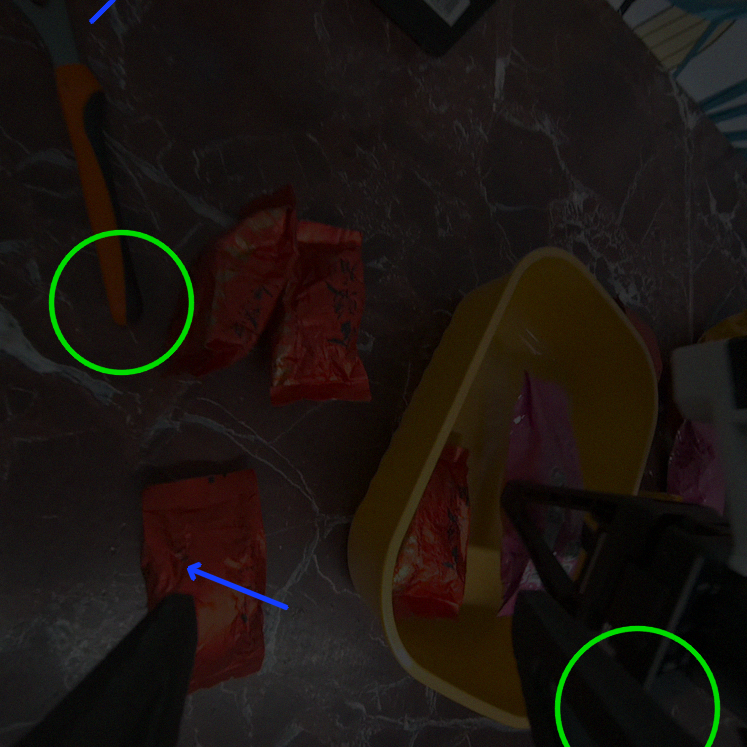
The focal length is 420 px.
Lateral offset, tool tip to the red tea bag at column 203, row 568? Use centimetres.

left 7.0

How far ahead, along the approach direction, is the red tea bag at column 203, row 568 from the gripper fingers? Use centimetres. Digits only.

7.3

